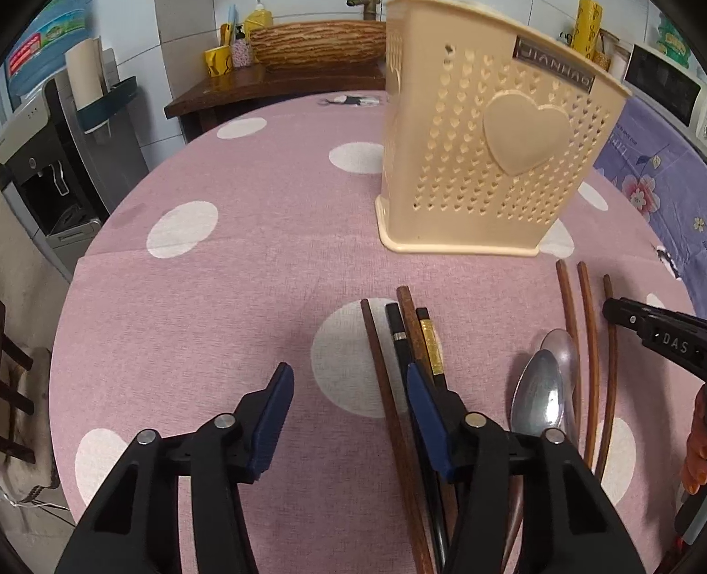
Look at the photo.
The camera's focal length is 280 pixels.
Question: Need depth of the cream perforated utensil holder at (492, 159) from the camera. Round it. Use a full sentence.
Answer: From the lens, the cream perforated utensil holder at (492, 159) is about 0.12 m away.

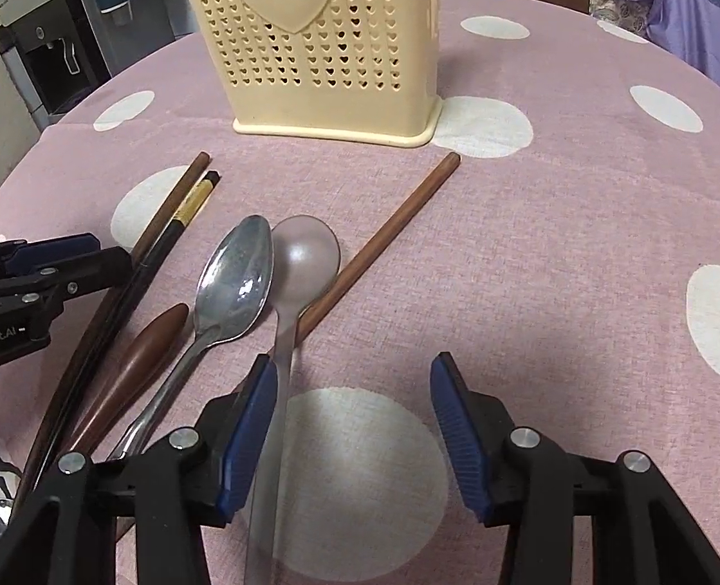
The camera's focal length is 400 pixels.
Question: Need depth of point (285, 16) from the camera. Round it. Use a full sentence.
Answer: From the lens, point (285, 16) is about 0.16 m away.

